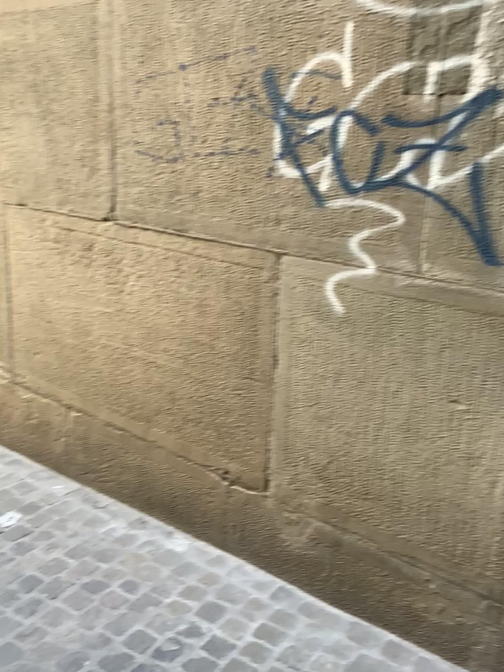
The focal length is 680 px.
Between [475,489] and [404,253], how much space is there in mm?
702

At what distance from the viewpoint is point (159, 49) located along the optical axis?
2.40 meters

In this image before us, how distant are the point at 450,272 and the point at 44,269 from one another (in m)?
1.99

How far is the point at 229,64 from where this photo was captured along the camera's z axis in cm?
221

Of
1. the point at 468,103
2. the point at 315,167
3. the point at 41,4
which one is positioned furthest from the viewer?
the point at 41,4

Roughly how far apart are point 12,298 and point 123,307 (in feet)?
2.85

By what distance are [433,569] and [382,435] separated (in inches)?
17.0

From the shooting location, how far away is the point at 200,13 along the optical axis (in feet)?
7.38

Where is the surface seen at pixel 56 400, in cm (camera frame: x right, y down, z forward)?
(-93, 31, 330)

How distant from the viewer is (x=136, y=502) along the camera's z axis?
3002mm

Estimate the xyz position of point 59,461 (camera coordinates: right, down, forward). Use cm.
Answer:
(-94, 61, 337)

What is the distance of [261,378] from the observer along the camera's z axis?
2400 mm

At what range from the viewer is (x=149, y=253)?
2653 millimetres

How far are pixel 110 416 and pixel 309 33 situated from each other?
5.94 feet

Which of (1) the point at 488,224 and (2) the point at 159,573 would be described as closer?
(1) the point at 488,224

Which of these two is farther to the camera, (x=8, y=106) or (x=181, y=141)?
(x=8, y=106)

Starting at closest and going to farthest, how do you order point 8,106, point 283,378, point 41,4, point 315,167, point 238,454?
point 315,167 → point 283,378 → point 238,454 → point 41,4 → point 8,106

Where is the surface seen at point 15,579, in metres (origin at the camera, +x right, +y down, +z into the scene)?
(-0.87, 0.90, 2.57)

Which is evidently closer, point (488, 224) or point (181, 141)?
point (488, 224)

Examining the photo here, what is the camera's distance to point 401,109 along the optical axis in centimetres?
185

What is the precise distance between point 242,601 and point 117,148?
174cm

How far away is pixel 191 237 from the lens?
2.49 meters

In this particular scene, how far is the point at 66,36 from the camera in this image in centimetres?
271
